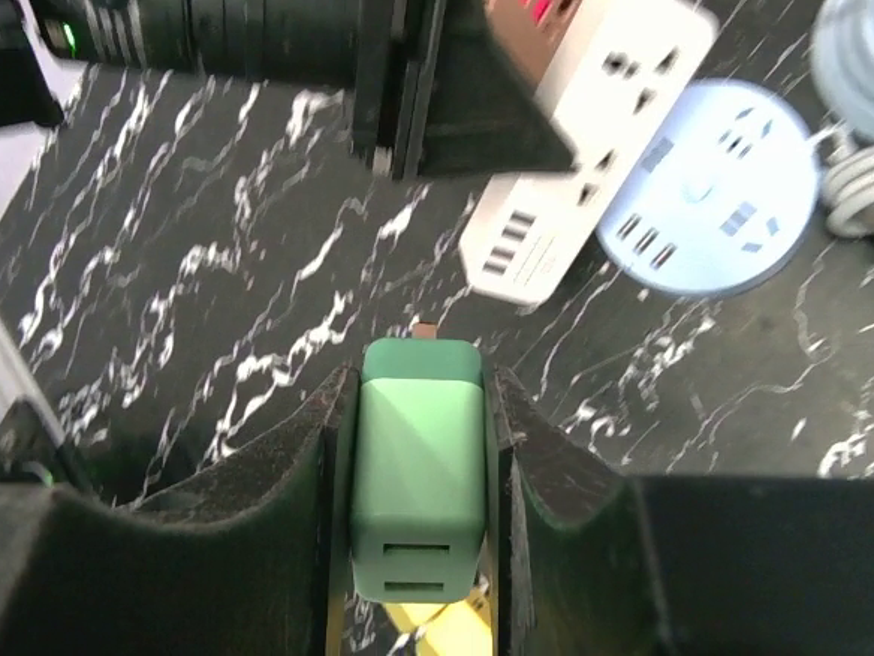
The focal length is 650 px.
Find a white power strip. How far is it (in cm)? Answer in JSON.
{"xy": [641, 35], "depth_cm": 26.0}
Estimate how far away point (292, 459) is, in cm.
8.7
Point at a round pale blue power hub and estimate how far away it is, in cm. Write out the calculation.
Location: (711, 210)
Edge pixels: (662, 291), (782, 101)
Apparent span = sqrt((782 - 662)^2 + (291 - 101)^2) = 225 px
Actual span: about 10.7 cm
Depth = focal length * actual span / apparent span = 650 * 10.7 / 225 = 30.9 cm
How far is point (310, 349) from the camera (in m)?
0.459
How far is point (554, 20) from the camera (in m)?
0.382
